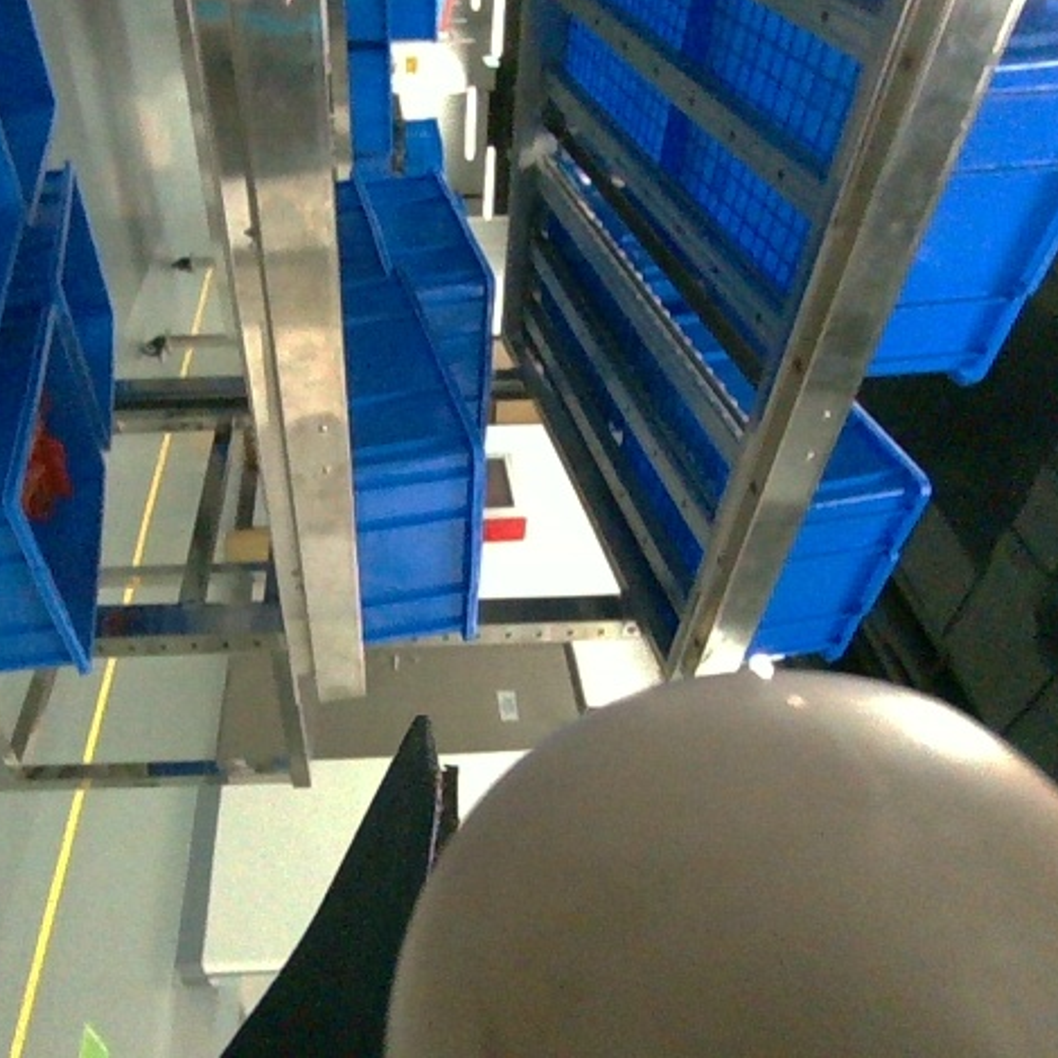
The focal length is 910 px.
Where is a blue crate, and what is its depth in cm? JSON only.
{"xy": [420, 472], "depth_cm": 104.4}
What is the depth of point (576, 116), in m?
1.49
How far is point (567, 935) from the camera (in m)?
0.07
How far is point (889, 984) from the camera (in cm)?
6.0
